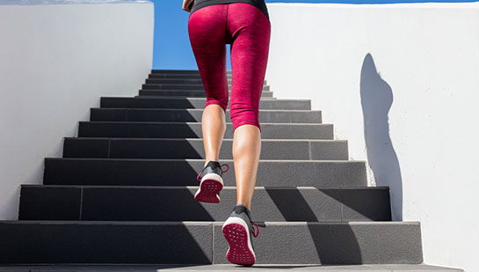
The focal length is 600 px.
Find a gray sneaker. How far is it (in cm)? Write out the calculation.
Position in the image: (240, 236)
Edge pixels: (238, 204), (242, 264)
Size in pixels = sqrt((242 - 238)^2 + (264 - 204)^2) = 60 px
Physical size ≈ 23.2 cm
Depth = focal length * physical size / size in pixels = 600 * 23.2 / 60 = 232.0 cm
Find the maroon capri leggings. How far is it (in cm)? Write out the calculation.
Position in the image: (243, 56)
Edge pixels: (222, 3), (243, 124)
Size in pixels = sqrt((243 - 222)^2 + (124 - 3)^2) = 123 px
Physical size ≈ 53.8 cm
Depth = focal length * physical size / size in pixels = 600 * 53.8 / 123 = 262.4 cm
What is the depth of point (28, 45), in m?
3.240
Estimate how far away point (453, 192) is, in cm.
257.0
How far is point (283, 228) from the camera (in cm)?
279.5
